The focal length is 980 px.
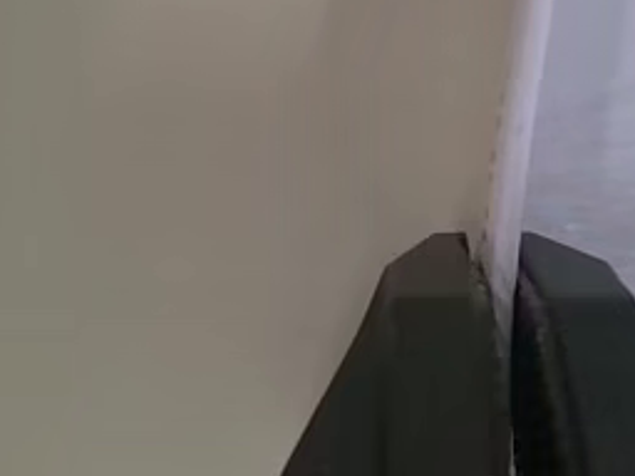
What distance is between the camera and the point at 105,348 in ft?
0.352

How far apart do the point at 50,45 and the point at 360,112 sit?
35 millimetres

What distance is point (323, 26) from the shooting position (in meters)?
0.106

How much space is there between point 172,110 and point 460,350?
49 millimetres

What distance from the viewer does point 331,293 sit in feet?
0.345

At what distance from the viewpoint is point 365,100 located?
0.106 m

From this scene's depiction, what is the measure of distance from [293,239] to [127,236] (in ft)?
0.059

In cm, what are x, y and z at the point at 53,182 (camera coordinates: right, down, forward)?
(-2.9, -0.6, 10.9)

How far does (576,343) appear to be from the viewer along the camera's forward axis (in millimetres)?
71

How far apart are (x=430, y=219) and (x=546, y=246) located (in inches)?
0.75

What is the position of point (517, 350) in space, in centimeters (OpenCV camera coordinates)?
(1.6, 0.9, 7.7)

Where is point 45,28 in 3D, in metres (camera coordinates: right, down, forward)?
(-0.030, -0.023, 0.109)

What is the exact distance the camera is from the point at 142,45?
4.25 inches

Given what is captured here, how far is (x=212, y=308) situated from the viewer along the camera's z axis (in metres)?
0.106

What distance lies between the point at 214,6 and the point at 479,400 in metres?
0.058

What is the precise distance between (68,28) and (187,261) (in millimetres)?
29

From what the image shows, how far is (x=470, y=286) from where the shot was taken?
8.1 centimetres

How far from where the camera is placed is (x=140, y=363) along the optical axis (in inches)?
4.19
